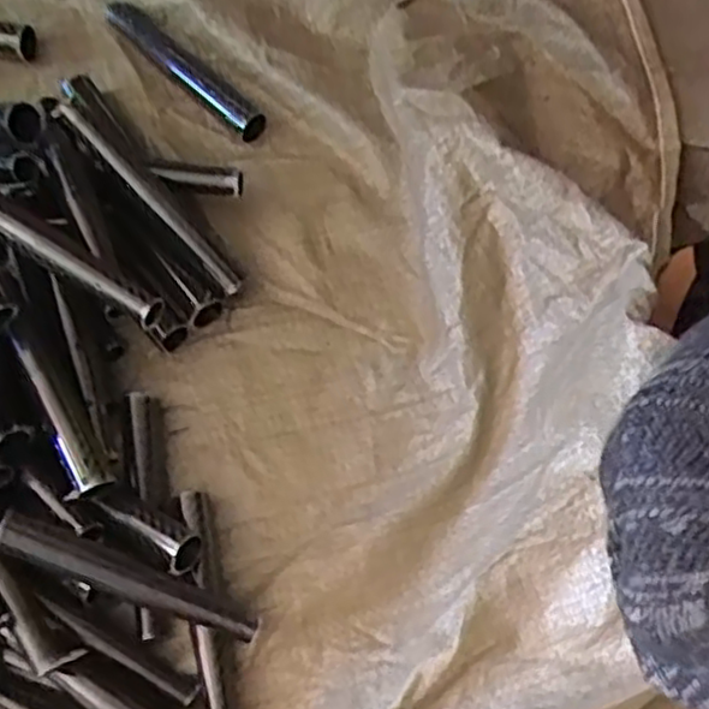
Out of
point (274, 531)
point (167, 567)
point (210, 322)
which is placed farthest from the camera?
point (210, 322)

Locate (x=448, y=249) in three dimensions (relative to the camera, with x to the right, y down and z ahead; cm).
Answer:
(5.8, -6.3, 53.0)

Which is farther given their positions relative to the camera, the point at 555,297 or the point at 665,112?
the point at 665,112

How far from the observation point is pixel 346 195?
0.598 m

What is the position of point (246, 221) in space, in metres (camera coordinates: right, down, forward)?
(-0.071, -0.086, 0.581)

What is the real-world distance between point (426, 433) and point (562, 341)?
99 mm

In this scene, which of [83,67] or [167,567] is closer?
[167,567]

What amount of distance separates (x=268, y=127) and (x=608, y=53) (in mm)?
238

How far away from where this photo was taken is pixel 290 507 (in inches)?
20.48

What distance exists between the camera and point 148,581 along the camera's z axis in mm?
457

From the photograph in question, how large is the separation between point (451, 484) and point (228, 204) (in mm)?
233

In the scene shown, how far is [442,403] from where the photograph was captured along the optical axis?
0.532 metres

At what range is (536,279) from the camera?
0.520m

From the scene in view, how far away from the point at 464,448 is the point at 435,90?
225mm

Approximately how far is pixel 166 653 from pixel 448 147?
0.344 meters

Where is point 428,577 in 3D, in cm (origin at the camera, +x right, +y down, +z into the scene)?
(4.4, 13.3, 49.6)

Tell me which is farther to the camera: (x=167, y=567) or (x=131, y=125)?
(x=131, y=125)

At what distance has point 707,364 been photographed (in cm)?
18.0

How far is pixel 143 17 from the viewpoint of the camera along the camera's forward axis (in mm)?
630

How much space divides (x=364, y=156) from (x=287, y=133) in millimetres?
58

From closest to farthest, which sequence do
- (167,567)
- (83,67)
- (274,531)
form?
(167,567), (274,531), (83,67)

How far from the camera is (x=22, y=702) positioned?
1.507 ft

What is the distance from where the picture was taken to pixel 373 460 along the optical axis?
0.528 meters
